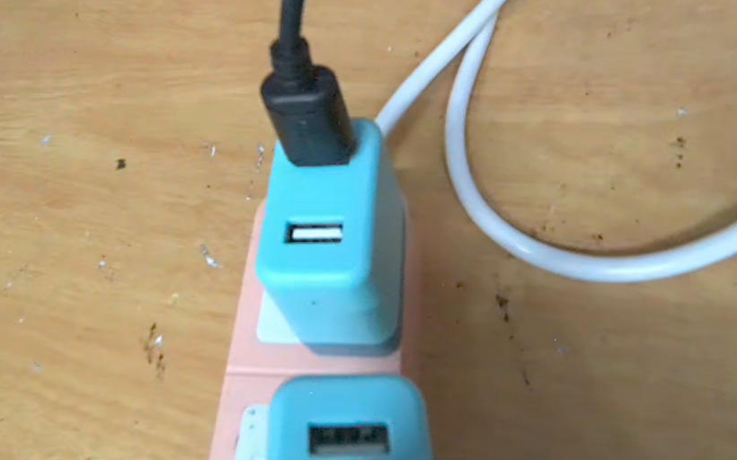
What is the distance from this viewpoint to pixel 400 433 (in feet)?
0.284

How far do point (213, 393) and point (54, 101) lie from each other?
0.169 m

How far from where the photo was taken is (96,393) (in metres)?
0.205

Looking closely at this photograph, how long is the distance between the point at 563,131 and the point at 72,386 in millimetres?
189

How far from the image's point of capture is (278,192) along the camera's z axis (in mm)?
128

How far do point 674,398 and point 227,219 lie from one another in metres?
0.152

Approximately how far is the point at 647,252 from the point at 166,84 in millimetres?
205

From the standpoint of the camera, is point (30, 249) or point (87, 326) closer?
point (87, 326)

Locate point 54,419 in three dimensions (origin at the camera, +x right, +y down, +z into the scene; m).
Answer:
(-0.107, 0.059, 0.204)

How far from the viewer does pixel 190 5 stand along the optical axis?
291 mm

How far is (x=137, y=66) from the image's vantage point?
27.8 cm

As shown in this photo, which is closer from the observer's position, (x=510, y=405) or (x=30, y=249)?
(x=510, y=405)

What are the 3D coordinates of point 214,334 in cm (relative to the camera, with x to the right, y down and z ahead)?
(-5.3, 3.2, 20.6)

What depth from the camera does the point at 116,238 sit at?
0.233 meters

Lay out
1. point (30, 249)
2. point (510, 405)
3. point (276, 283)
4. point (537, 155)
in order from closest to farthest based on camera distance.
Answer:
point (276, 283)
point (510, 405)
point (537, 155)
point (30, 249)

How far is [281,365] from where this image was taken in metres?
0.155

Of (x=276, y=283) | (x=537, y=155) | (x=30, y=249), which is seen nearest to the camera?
(x=276, y=283)

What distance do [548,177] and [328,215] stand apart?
4.20 inches

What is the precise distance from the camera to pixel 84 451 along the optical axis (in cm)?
19.7

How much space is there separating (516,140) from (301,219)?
114mm

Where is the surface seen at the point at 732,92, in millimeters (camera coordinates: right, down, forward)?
(121, -44, 207)

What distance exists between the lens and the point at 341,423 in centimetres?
8.7

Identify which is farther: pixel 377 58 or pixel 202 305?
pixel 377 58
